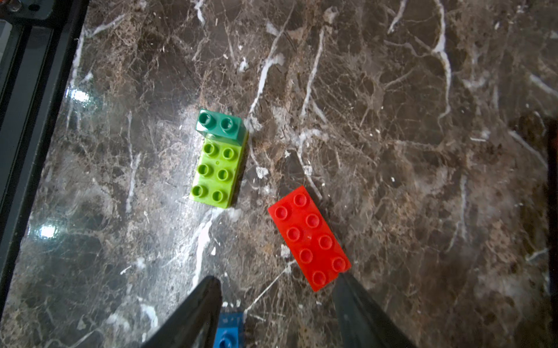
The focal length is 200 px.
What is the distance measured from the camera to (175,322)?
0.215 feet

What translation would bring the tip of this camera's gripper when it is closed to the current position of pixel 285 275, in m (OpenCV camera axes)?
(0.005, 0.025, 0.061)

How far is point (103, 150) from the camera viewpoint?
0.171 metres

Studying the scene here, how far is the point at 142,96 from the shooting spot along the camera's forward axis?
17.6 centimetres

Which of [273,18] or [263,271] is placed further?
[273,18]

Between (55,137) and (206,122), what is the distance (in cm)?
14.9

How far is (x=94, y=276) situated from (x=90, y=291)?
11mm

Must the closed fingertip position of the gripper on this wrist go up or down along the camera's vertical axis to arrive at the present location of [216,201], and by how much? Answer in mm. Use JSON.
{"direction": "up", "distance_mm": 30}

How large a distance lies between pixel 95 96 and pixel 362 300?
0.821 feet

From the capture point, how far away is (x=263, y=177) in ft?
0.544

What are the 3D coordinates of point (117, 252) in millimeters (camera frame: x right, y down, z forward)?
(-133, 61, 160)

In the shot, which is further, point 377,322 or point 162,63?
point 162,63

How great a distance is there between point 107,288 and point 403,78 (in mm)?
300

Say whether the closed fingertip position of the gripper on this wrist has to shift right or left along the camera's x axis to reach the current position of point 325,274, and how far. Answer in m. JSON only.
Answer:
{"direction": "right", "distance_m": 0.032}

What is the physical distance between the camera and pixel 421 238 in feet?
0.515

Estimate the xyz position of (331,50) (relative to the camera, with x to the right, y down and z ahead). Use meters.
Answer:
(0.049, -0.105, 0.177)

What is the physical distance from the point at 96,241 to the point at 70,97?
124 mm

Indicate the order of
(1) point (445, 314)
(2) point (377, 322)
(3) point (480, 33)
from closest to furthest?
(2) point (377, 322) → (1) point (445, 314) → (3) point (480, 33)

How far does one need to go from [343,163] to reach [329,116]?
41mm

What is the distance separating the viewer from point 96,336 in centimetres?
15.3

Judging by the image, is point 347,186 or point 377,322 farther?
point 347,186

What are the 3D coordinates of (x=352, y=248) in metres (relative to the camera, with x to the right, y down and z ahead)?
(0.060, 0.056, 0.157)

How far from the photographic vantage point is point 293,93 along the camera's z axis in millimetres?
173

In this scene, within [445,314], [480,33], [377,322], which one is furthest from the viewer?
[480,33]

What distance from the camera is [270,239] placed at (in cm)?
15.9

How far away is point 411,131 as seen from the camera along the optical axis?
0.549ft

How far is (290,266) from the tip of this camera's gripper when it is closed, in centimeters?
6.5
